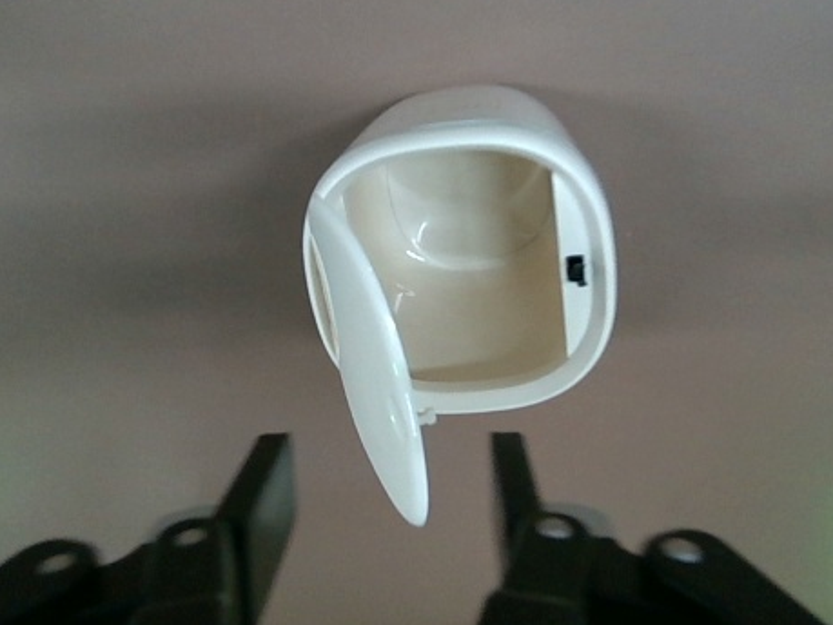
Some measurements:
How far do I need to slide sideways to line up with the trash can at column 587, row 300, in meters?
right by 0.071
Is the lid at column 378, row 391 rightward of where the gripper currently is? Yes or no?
No
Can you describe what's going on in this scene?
A rounded white container with a glossy, cream-toned interior sits on a plain, pinkish-grey surface, with its curved lid swung out to one side. Two black gripper fingers reach in from the bottom of the view, one on each side. Soft shadows spread around the container, and nothing else is on the surface.
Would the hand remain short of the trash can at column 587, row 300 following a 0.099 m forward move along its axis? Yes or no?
Yes
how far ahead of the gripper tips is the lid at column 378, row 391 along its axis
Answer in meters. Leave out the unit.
0.119
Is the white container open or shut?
It's open.
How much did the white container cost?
I can't tell from the photo.
